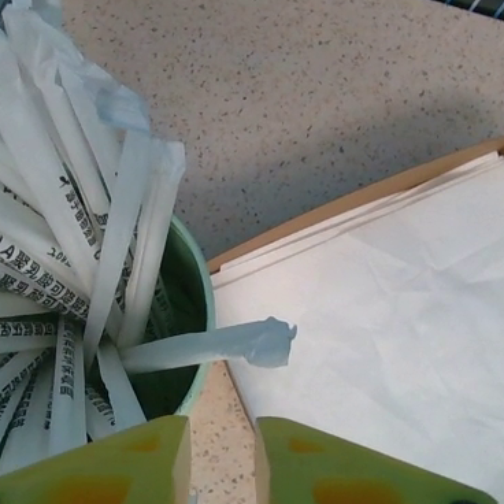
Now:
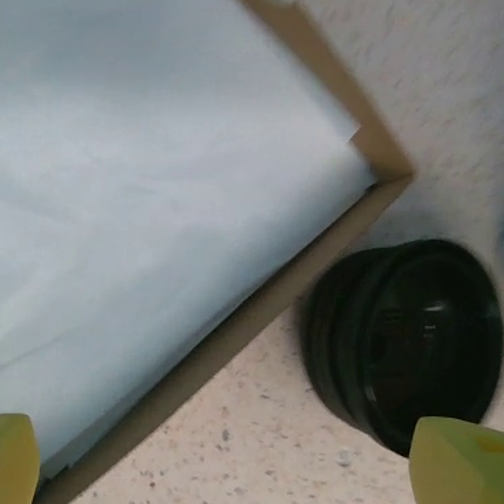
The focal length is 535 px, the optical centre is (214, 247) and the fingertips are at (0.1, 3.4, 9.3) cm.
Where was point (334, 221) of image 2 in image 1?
out of view
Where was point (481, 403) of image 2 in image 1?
out of view
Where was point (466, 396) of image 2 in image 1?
out of view
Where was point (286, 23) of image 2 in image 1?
out of view
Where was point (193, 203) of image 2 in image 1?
out of view
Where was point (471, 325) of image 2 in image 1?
out of view
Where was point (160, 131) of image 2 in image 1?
[503, 381]
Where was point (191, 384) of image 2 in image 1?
out of view
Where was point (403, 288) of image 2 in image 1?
out of view
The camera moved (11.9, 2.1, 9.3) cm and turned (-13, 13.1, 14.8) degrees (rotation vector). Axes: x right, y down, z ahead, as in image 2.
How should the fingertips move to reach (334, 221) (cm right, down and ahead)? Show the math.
Same point in image 1: out of view, so can't triangulate
Depth by eye ≈ 25.4 cm
Right of the camera = (x - centre x) · depth / focal length = (334 - 214) · 25.4 / 535 = 5.7 cm
Down from the camera = (y - centre y) · depth / focal length = (221 - 247) · 25.4 / 535 = -1.2 cm
From the fingertips = (right, down, depth) - fingertips = (5.7, -1.2, 25.4) - (0.1, 3.4, 9.3) = (5.6, -4.6, 16.1) cm
Between the fingers? no
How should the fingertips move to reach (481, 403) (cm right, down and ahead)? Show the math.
Same point in image 1: out of view, so can't triangulate
Depth by eye ≈ 23.2 cm
Right of the camera = (x - centre x) · depth / focal length = (481 - 214) · 23.2 / 535 = 11.6 cm
Down from the camera = (y - centre y) · depth / focal length = (403 - 247) · 23.2 / 535 = 6.8 cm
From the fingertips = (right, down, depth) - fingertips = (11.6, 6.8, 23.2) - (0.1, 3.4, 9.3) = (11.5, 3.4, 13.9) cm
Between the fingers? no
